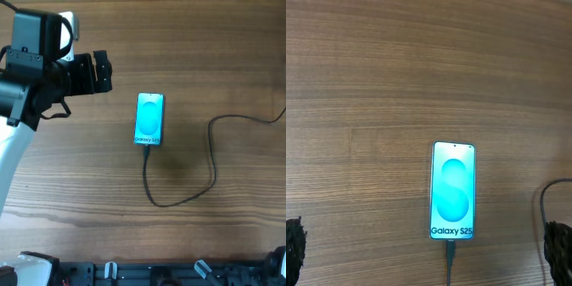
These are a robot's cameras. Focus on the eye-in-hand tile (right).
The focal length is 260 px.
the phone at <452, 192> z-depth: 39 centimeters
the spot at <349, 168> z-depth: 37 centimeters
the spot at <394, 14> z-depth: 43 centimeters
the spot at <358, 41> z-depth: 41 centimeters
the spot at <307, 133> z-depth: 36 centimeters
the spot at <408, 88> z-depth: 41 centimeters
